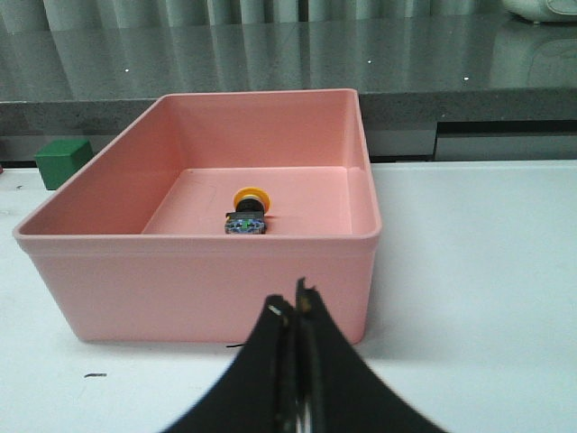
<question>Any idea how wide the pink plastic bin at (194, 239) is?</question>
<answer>23.9 centimetres.</answer>
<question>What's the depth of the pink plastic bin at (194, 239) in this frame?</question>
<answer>27.7 centimetres.</answer>
